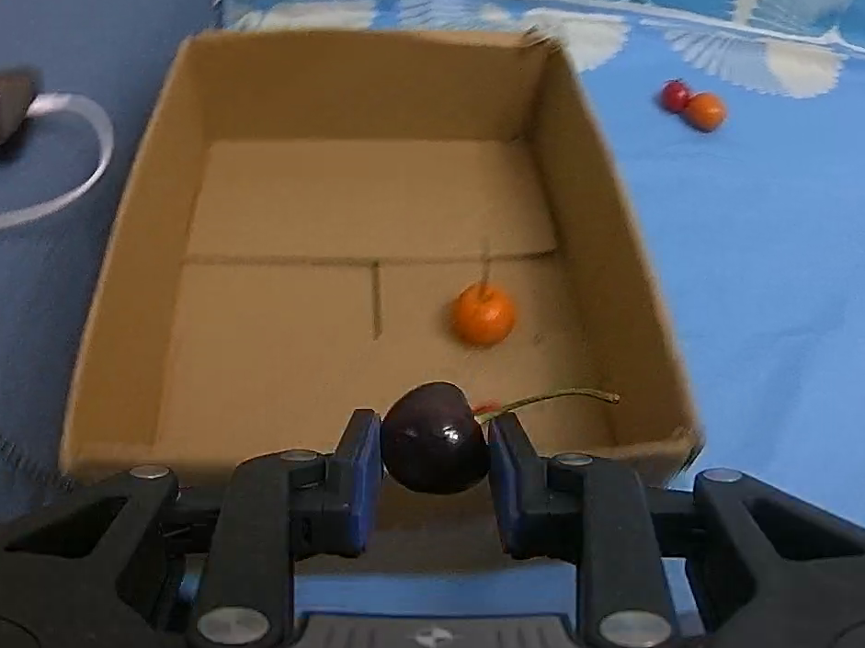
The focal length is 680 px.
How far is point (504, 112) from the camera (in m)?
0.548
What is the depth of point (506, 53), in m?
0.505
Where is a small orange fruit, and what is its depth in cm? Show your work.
Pixel: (484, 313)
Opposite edges: (459, 339), (505, 293)
Size in the image = sqrt((505 - 459)^2 + (339 - 293)^2) = 65 px
Real size ≈ 4.0 cm
Distance = focal length * real size / size in the image = 680 * 4.0 / 65 = 41.8 cm
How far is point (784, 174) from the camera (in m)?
0.611
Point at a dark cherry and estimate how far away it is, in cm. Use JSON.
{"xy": [434, 446], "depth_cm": 13.8}
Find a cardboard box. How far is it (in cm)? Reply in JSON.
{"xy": [321, 185], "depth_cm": 51.9}
